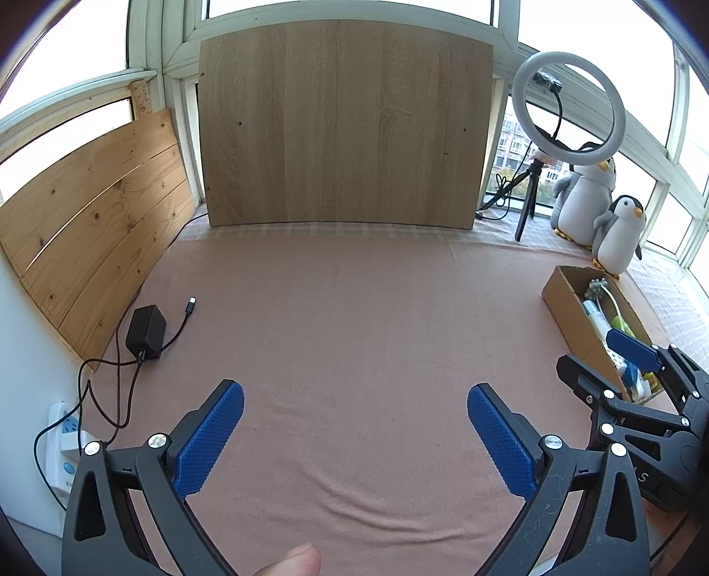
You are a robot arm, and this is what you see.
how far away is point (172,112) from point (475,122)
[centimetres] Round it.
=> It's about 61 centimetres.
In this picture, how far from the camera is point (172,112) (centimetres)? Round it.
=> 37 centimetres or so.
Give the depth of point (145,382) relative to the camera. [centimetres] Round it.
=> It's about 26 centimetres away.
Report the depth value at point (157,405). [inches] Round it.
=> Looks like 9 inches.
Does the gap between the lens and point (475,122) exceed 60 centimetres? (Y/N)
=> N
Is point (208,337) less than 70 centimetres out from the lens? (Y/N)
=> Y
